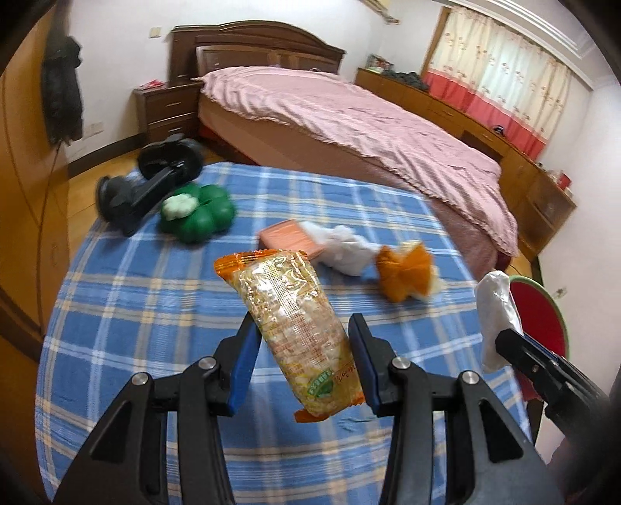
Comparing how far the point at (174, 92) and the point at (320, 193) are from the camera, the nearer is the point at (320, 193).
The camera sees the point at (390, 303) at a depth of 24.9cm.
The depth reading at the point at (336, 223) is 32.4cm.
